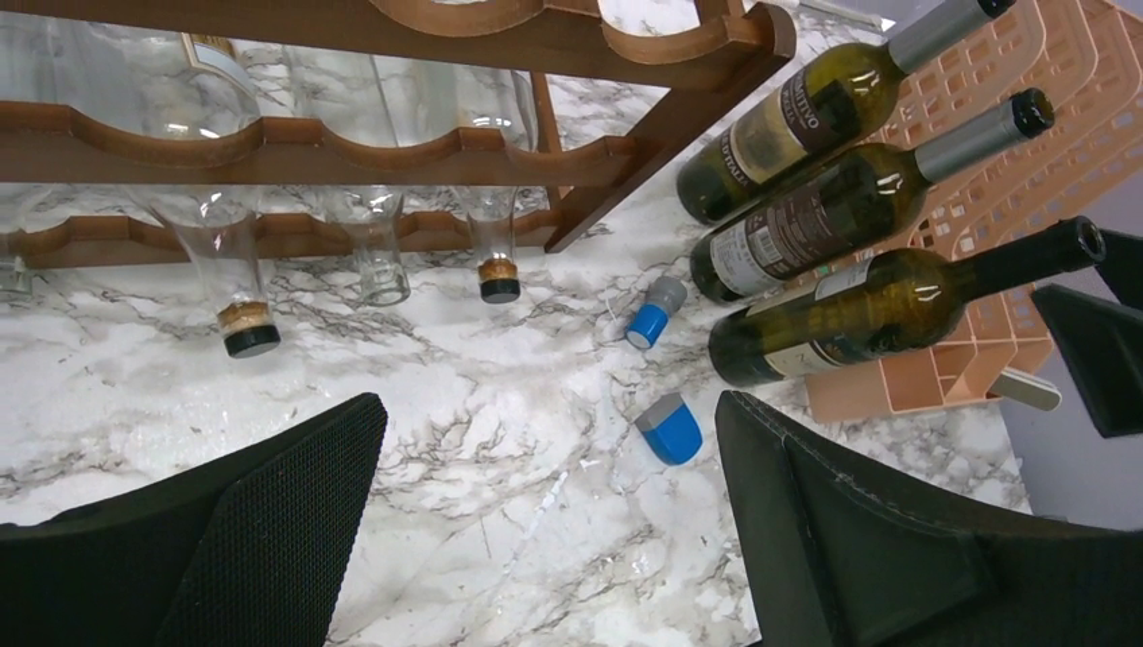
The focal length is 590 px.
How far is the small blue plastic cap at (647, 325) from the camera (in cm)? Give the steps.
True span ≈ 4.0 cm
Endpoints: (634, 346), (659, 308)
Span in the image = √((659 − 634)² + (346 − 308)²) = 45 px
Depth = focal length × true span ÷ span in the image = 590 × 4.0 ÷ 45 = 52.4 cm
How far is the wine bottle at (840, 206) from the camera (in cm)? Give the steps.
True span ≈ 28.8 cm
Endpoints: (692, 275), (1051, 109)
Span in the image = √((1051 − 692)² + (275 − 109)²) = 396 px
Depth = focal length × true span ÷ span in the image = 590 × 28.8 ÷ 396 = 42.9 cm
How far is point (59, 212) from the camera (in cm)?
33.5
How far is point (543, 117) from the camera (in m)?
0.48
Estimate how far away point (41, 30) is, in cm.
33.4
